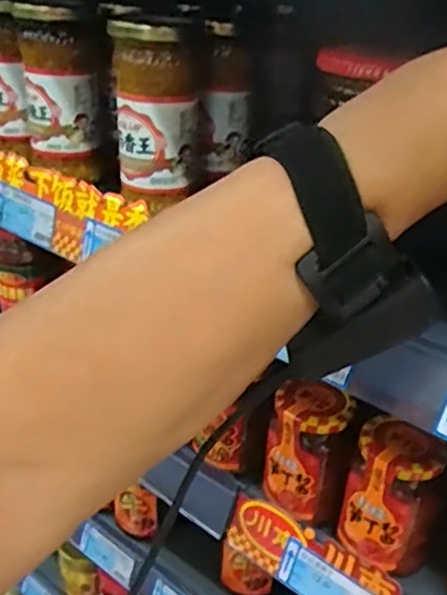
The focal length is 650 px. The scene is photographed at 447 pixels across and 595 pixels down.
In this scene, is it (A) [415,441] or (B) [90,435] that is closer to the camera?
(B) [90,435]

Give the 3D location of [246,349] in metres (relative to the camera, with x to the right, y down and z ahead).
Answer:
(0.009, 0.020, 0.248)

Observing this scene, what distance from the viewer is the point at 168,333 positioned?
0.781 ft

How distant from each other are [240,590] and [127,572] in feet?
0.459

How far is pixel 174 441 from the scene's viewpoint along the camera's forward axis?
0.263 meters

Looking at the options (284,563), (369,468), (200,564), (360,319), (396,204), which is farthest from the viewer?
(200,564)

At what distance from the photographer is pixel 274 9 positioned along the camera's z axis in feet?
2.193

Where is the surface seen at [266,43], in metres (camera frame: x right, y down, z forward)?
(0.045, -0.259, 0.691)

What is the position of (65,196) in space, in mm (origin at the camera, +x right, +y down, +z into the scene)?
(-126, -80, 539)

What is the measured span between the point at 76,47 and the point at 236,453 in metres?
0.340

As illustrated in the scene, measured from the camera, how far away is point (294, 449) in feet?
1.501

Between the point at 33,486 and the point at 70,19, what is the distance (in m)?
0.390

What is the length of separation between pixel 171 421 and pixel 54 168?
355mm

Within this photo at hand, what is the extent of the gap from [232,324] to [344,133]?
80 mm

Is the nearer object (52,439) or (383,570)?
(52,439)

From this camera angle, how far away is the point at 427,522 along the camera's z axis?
0.426 metres

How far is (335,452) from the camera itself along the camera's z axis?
456mm

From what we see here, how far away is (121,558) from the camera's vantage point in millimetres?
698

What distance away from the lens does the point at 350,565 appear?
1.493 feet

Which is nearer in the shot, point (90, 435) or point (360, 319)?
point (90, 435)

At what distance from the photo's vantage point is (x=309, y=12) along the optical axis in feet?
2.285

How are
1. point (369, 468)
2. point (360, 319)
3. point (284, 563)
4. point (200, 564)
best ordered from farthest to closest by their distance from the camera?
point (200, 564) > point (284, 563) > point (369, 468) > point (360, 319)

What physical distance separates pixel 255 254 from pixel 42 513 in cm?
12.5
